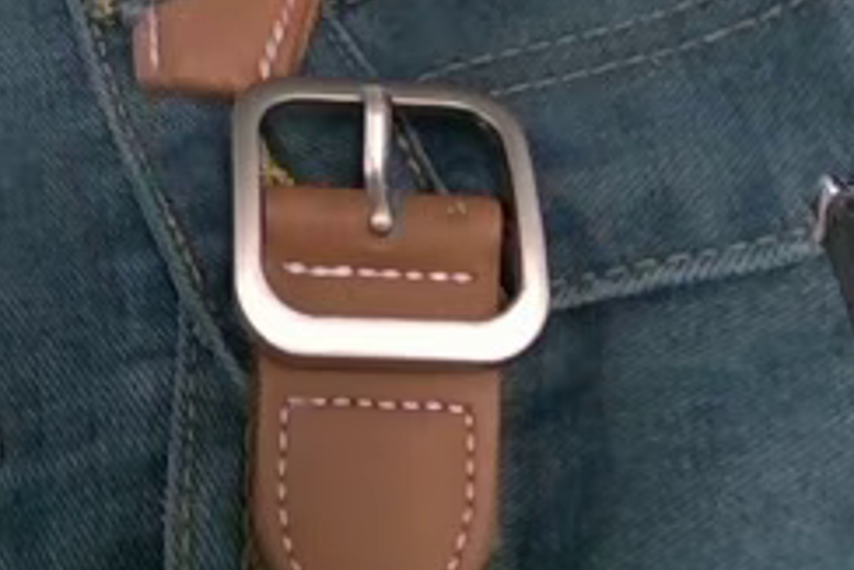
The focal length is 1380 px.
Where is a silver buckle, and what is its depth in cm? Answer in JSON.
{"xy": [292, 333], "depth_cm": 16.0}
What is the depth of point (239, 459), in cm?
16.7
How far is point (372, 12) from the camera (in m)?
0.210
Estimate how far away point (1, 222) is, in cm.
19.3
